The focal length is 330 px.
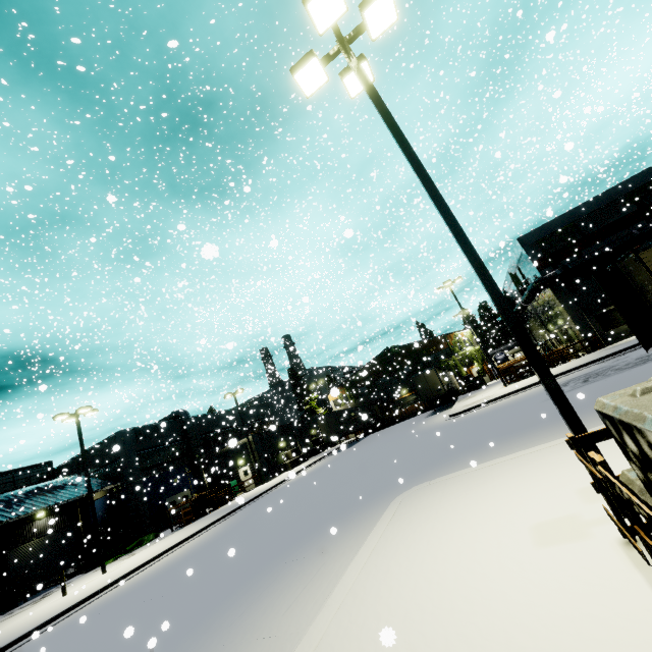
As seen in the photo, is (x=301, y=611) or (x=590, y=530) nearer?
(x=590, y=530)

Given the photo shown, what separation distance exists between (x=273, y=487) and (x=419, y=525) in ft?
77.0

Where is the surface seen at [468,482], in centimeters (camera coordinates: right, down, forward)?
(360, 396, 825)

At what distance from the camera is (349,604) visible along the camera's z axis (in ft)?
16.6

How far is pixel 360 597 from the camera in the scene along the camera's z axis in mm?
5145

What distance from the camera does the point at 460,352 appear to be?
45.6 meters

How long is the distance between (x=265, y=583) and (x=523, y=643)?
6913mm

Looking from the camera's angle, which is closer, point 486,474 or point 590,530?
point 590,530

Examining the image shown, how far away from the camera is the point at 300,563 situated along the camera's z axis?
27.7 ft

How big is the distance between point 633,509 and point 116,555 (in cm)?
3381

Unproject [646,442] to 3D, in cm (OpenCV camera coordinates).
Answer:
(226, 82, 230)

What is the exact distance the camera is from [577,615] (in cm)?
319

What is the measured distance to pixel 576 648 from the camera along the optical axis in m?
2.87

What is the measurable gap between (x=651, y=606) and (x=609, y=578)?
1.75 ft

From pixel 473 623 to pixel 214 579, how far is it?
9.53m

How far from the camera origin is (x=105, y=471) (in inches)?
1276

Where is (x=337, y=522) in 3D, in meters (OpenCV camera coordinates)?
(0.38, 6.39, 10.62)

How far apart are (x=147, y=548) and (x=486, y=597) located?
25758mm

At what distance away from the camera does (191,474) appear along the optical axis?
35.8 m

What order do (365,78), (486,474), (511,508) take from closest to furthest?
(511,508)
(365,78)
(486,474)

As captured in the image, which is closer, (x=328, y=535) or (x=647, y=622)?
(x=647, y=622)

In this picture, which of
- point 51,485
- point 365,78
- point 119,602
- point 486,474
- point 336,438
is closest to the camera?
point 365,78

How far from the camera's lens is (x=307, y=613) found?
5.89 m
